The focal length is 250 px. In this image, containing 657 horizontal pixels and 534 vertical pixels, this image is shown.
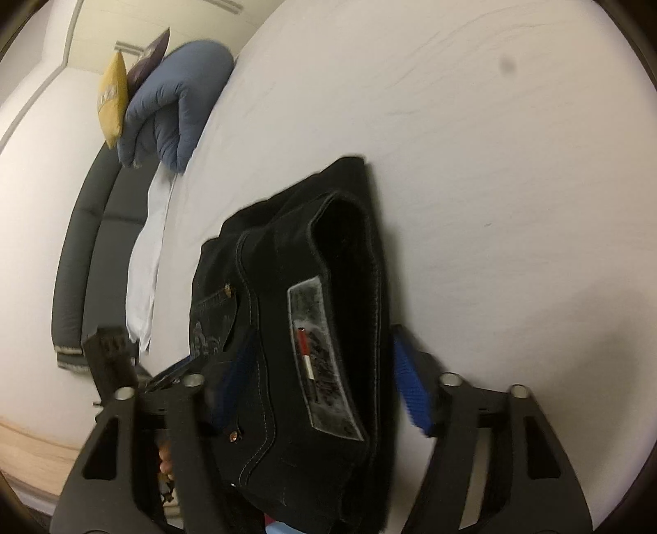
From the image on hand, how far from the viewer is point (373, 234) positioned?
124 mm

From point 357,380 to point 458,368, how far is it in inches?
1.79

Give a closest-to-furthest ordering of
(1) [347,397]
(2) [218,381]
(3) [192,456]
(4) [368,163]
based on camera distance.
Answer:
1. (3) [192,456]
2. (2) [218,381]
3. (1) [347,397]
4. (4) [368,163]

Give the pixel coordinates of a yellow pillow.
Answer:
(111, 99)

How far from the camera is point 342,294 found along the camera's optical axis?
4.80 inches

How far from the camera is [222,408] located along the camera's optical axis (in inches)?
2.68

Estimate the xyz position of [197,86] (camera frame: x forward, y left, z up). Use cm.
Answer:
(64.2, 53.3, 74.4)

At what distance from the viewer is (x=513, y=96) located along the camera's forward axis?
0.080 m

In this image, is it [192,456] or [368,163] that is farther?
[368,163]

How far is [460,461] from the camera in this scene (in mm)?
43

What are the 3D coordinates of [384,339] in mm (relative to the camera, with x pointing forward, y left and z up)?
(115, -22, -27)

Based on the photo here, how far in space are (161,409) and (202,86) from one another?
1.110 metres

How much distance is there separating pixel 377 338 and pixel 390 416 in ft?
0.128

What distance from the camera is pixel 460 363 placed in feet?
0.303

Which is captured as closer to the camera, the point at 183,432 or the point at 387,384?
the point at 183,432

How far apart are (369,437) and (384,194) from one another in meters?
0.125

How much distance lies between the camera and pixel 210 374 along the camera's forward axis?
7.7cm

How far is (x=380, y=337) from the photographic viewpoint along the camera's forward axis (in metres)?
0.114
